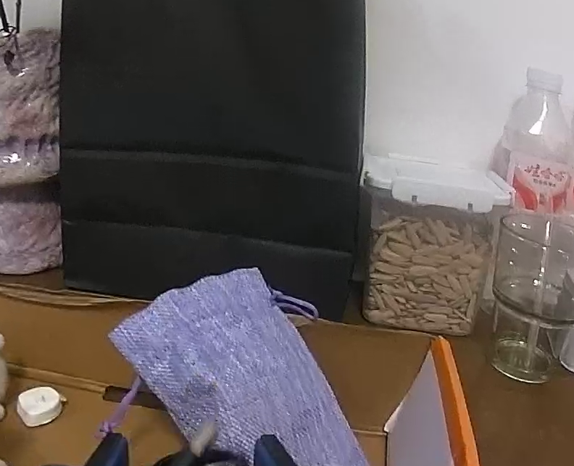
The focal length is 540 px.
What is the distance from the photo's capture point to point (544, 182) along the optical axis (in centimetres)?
42.2

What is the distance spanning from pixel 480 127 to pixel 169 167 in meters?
0.287

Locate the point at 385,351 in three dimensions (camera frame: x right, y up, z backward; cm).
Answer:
(5.4, -6.2, -28.2)

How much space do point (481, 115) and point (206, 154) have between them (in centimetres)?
25.8

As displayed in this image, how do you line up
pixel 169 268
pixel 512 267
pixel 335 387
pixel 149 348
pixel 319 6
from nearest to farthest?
1. pixel 149 348
2. pixel 335 387
3. pixel 319 6
4. pixel 512 267
5. pixel 169 268

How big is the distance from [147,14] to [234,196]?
6.49 inches

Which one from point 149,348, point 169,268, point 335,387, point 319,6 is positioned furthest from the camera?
point 169,268

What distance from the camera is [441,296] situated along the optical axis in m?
0.420

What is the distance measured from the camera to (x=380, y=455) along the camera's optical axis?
28.0cm

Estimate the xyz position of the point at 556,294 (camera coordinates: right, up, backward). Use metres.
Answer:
(0.211, -0.039, -0.382)

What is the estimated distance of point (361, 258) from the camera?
0.439 m

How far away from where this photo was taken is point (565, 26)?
1.424ft

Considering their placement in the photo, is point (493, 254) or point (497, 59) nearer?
point (493, 254)

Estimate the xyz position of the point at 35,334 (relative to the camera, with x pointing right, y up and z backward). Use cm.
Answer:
(-15.9, -6.2, -31.2)

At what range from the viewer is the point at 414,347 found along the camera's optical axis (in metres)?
0.279

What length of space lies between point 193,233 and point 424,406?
24.9cm

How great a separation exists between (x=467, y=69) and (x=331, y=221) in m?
0.207

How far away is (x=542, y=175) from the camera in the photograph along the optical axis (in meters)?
0.423

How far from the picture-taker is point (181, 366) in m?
0.233

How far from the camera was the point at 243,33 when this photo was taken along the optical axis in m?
0.388

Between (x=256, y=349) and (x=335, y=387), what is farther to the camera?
(x=335, y=387)

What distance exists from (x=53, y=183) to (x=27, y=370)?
224 millimetres

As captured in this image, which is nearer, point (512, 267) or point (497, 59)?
point (512, 267)
